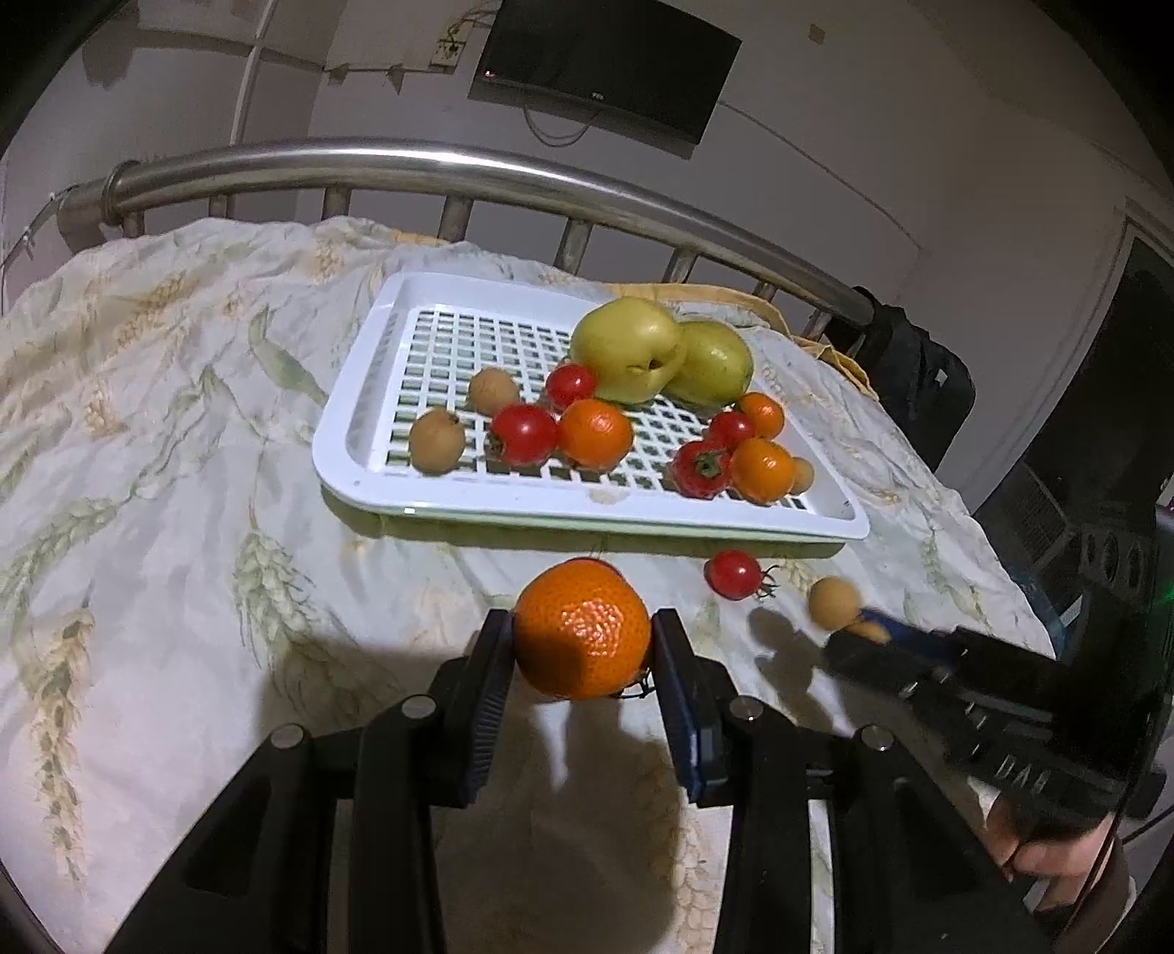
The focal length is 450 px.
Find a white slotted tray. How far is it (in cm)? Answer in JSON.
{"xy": [588, 508], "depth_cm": 17.2}
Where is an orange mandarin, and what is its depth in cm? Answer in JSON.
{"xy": [582, 637], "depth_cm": 10.4}
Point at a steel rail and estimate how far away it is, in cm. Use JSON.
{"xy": [441, 166], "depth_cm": 34.1}
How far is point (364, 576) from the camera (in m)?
0.156
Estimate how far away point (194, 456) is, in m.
0.155
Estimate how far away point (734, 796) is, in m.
0.066
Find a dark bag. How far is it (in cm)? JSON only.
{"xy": [918, 382], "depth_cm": 66.7}
